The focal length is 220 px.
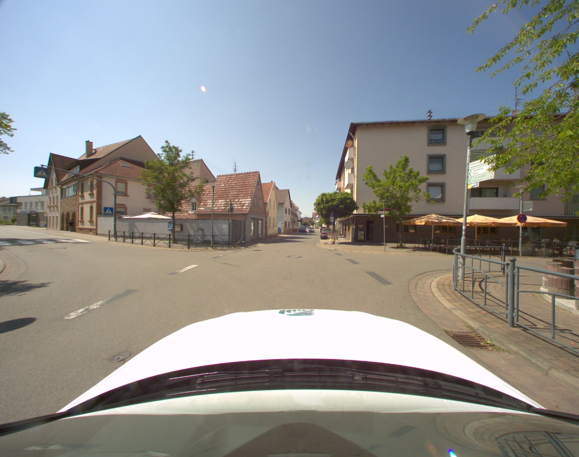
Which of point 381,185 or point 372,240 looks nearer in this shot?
point 381,185

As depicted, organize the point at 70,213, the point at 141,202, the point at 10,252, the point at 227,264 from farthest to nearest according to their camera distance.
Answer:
1. the point at 70,213
2. the point at 141,202
3. the point at 10,252
4. the point at 227,264

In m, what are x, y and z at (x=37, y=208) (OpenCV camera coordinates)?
(-62.89, -4.42, 53.23)

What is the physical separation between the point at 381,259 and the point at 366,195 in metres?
13.5

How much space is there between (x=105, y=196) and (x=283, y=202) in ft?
82.8

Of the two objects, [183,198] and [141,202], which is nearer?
[183,198]

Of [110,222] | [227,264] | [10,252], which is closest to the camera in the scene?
[227,264]

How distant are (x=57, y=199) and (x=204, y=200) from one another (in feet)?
105

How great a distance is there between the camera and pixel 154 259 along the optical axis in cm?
997

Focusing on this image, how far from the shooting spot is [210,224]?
693 inches

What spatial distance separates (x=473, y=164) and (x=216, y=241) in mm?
16199

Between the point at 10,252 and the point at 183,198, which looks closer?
the point at 10,252

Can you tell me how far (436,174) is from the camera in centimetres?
2168

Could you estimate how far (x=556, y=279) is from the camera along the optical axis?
443 centimetres

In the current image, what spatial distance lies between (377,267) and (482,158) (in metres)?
4.47

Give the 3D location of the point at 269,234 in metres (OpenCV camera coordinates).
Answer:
(-3.30, 1.02, 29.55)

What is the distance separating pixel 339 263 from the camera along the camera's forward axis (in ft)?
29.3

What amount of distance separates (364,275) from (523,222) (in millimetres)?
15220

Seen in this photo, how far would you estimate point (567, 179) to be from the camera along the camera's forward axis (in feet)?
19.3

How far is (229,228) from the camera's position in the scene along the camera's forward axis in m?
17.0

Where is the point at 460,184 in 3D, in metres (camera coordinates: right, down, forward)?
(16.54, -4.13, 21.41)

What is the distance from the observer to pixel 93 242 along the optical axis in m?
18.5

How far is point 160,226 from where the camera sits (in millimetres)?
19649
